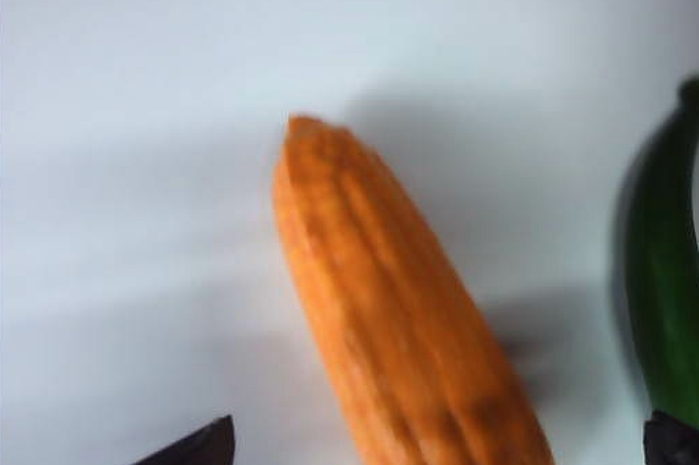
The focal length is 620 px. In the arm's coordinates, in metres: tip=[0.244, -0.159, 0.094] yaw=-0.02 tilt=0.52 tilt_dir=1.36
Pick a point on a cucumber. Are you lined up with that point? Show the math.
Cucumber: pixel (680, 295)
Where the gripper would land: (436, 432)
Gap right in the image ~ 0.078 m
Gap up in the image ~ 0.040 m
Image right, in the arm's axes = (cos(yaw), sin(yaw)) = (cos(-0.02), sin(-0.02)) = (1.000, -0.020)
Image up, in the arm's axes = (-sin(yaw), cos(yaw)) = (0.020, 1.000)
Move = gap right * image right + gap up * image up = 0.078 * (1.000, -0.020) + 0.040 * (0.020, 1.000) = (0.079, 0.038) m
Goal = tip + move = (0.244, -0.159) + (0.079, 0.038) = (0.323, -0.121) m
Length of the move = sqrt(0.079**2 + 0.038**2) = 0.088 m
Lined up (within 0.02 m)? 0.088 >= 0.02, so no
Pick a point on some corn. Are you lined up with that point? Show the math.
Corn: pixel (405, 350)
Where the gripper would land: (436, 432)
Gap right in the image ~ -0.007 m
Gap up in the image ~ 0.020 m
Image right, in the arm's axes = (cos(yaw), sin(yaw)) = (cos(-0.02), sin(-0.02)) = (1.000, -0.020)
Image up, in the arm's axes = (-sin(yaw), cos(yaw)) = (0.020, 1.000)
Move = gap right * image right + gap up * image up = -0.007 * (1.000, -0.020) + 0.020 * (0.020, 1.000) = (-0.007, 0.020) m
Goal = tip + move = (0.244, -0.159) + (-0.007, 0.020) = (0.237, -0.139) m
Length of the move = sqrt((-0.007)**2 + 0.020**2) = 0.021 m
Lined up (within 0.02 m)? 0.021 >= 0.02, so no
